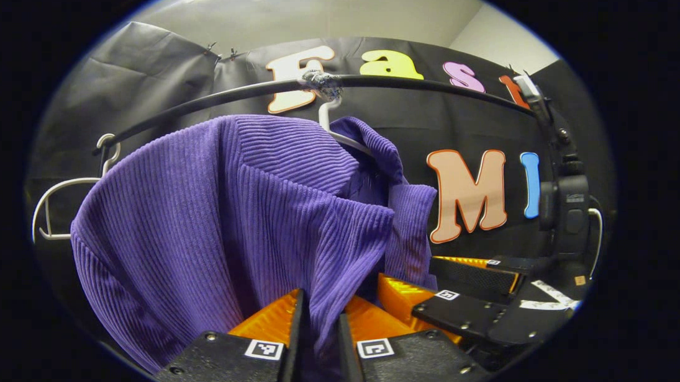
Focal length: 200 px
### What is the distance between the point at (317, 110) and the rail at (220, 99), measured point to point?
roughly 42.9 centimeters

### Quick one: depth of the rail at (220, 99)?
roughly 16.6 centimeters

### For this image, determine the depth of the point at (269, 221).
roughly 10.1 centimeters

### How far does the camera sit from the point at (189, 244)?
roughly 7.7 centimeters

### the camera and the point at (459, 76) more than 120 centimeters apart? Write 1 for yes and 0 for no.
0

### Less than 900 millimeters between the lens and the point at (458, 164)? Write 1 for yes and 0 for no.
1

